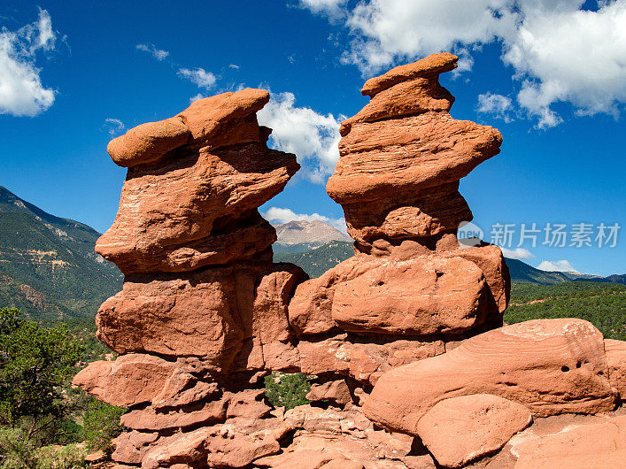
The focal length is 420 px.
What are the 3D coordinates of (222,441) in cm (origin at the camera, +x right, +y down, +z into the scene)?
(-318, 727, 1483)

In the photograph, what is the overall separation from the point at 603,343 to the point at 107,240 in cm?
1571

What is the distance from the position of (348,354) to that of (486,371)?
500 cm

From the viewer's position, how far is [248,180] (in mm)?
15407

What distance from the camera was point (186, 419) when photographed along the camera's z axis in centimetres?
1516

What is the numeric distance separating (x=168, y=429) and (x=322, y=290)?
757cm

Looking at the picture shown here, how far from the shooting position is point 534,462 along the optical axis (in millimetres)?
9017

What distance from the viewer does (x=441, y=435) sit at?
10.4m

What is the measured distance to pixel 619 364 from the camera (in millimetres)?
10876

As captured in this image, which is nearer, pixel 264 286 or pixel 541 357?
pixel 541 357

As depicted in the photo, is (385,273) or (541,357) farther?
(385,273)

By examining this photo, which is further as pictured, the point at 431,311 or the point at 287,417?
the point at 287,417

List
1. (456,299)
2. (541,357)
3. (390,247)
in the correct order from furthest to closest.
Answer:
1. (390,247)
2. (456,299)
3. (541,357)

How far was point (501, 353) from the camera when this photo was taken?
11104 mm

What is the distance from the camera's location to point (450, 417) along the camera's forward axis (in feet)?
34.7

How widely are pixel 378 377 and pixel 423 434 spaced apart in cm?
309

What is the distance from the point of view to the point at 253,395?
16.0m

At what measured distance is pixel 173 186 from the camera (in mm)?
15008

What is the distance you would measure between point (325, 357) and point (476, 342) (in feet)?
19.3

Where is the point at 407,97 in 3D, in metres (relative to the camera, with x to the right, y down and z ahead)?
(3.25, -4.71, 14.72)

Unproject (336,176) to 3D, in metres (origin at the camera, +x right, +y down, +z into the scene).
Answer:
(0.85, -2.10, 15.36)

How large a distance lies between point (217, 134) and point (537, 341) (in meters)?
12.0

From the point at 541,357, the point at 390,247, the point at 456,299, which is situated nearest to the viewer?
the point at 541,357
